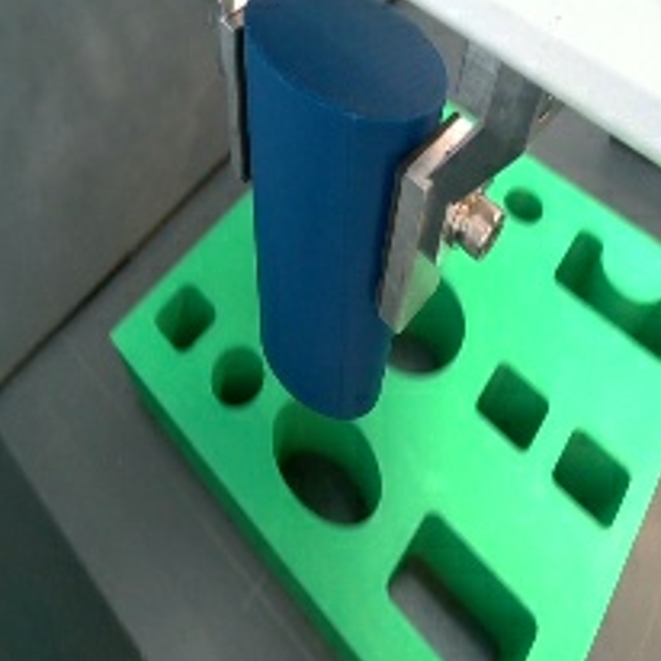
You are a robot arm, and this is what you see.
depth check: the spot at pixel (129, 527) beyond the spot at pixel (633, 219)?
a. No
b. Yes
a
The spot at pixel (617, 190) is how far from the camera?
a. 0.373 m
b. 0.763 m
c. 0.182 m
a
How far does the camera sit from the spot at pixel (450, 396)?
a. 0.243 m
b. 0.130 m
a
